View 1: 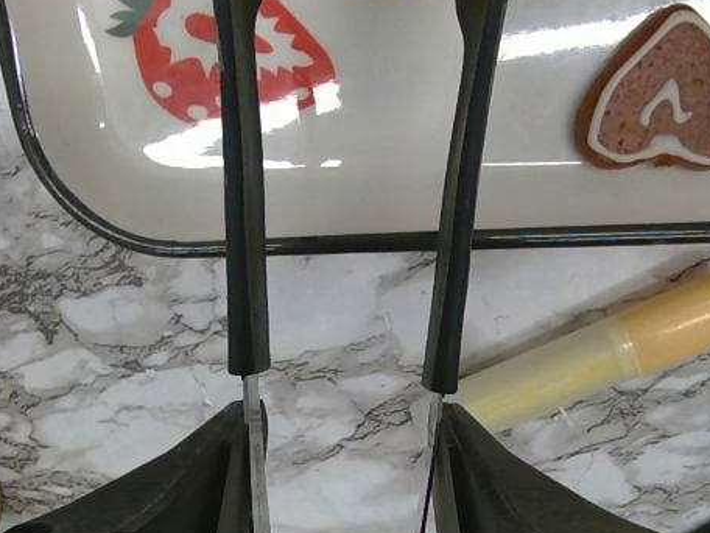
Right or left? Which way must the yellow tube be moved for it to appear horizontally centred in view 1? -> Left.
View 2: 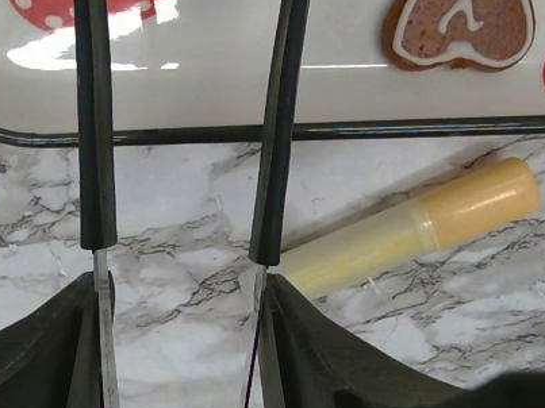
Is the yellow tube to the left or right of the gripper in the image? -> Right.
